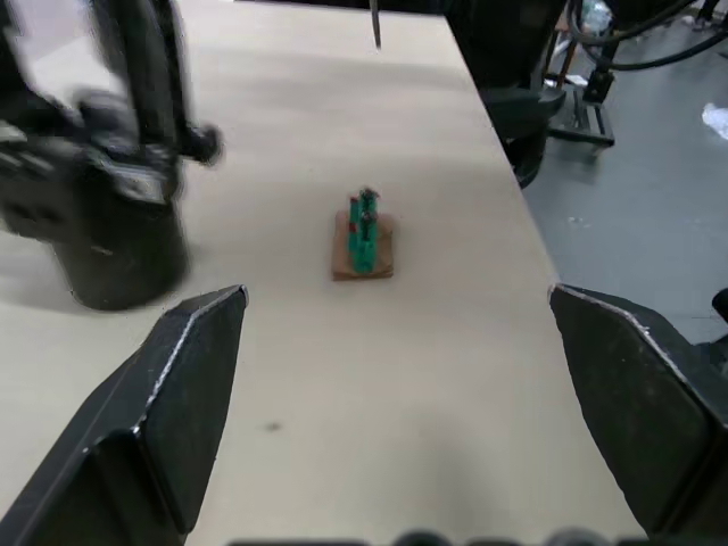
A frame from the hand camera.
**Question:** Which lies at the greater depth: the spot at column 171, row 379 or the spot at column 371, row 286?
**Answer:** spot at column 371, row 286

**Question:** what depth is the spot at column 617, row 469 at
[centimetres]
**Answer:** 7.6

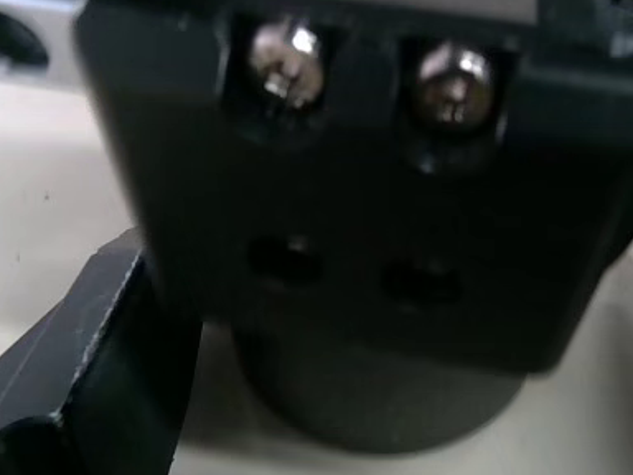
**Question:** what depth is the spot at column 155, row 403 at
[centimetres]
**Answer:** 7.6

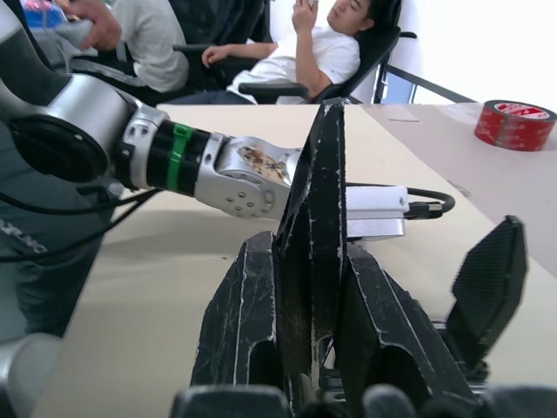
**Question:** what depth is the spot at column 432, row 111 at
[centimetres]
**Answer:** 67.7

